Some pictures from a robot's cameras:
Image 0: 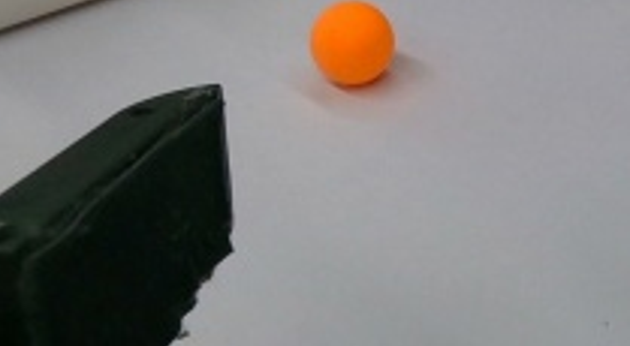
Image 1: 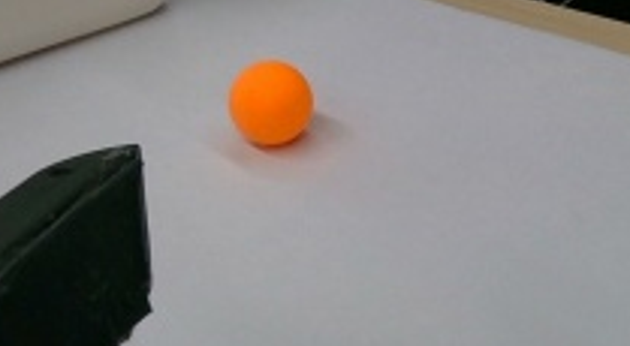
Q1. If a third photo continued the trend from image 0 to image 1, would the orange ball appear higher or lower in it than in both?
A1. lower

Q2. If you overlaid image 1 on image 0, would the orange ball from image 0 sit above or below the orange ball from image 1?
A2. above

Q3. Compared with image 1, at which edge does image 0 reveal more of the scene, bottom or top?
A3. bottom

